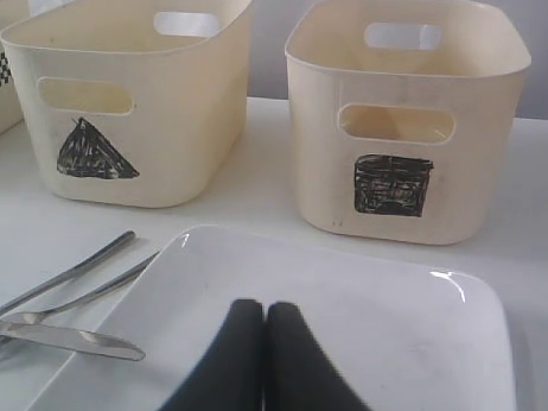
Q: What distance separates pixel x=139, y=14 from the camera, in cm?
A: around 63.8 cm
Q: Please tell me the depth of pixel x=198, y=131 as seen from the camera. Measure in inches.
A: around 19.0 in
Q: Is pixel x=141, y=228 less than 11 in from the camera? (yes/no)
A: no
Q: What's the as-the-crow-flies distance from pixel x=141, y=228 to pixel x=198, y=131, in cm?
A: around 9.4 cm
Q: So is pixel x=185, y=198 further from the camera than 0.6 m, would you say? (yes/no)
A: no
